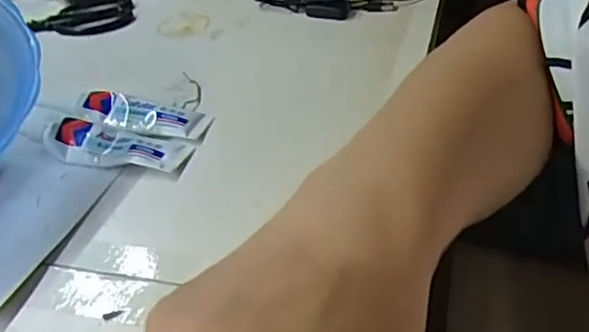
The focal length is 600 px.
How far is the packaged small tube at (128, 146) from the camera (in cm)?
44.0
